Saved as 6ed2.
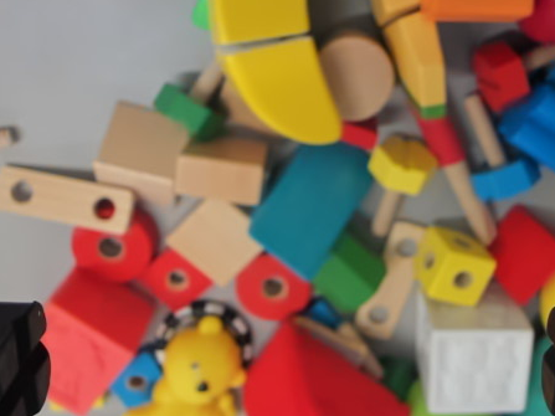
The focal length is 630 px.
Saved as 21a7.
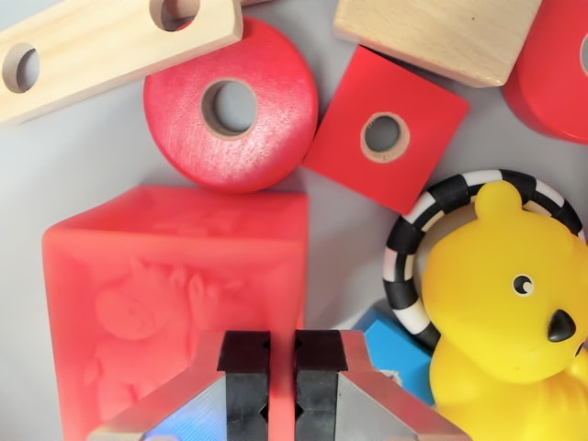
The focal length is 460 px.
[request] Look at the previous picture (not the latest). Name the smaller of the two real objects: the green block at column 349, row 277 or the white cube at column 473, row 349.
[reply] The green block.
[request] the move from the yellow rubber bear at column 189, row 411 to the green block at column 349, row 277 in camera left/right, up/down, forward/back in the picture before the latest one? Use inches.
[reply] 3.8 inches to the right; 3.5 inches up; 1.4 inches back.
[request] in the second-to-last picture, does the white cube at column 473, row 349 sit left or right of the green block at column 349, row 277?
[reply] Right.
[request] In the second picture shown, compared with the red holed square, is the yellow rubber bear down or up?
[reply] Down.
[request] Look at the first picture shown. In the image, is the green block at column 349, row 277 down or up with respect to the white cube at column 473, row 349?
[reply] Up.
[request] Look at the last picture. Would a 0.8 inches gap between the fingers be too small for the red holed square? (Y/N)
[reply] Y.
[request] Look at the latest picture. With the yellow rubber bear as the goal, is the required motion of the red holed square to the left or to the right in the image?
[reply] Right.
